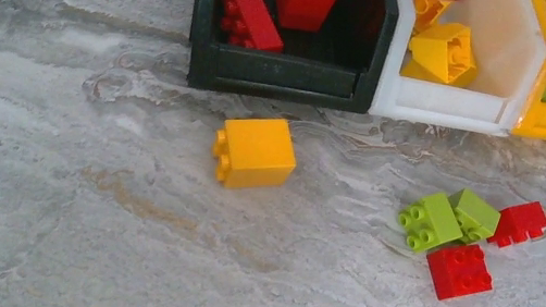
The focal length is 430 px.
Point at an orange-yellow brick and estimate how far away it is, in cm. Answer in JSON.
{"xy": [252, 148], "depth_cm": 24.8}
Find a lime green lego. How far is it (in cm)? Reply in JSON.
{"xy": [429, 221], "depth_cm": 27.3}
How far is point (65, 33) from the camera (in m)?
0.27
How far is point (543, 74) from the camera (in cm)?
30.7
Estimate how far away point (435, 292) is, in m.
0.29
